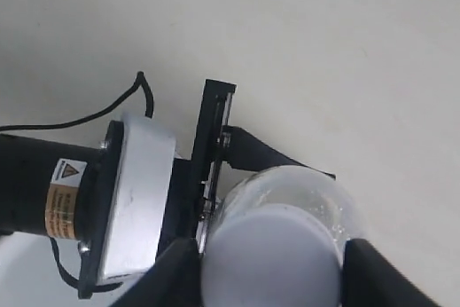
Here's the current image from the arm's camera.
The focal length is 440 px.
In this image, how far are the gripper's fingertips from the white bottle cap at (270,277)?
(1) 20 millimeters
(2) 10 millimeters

1

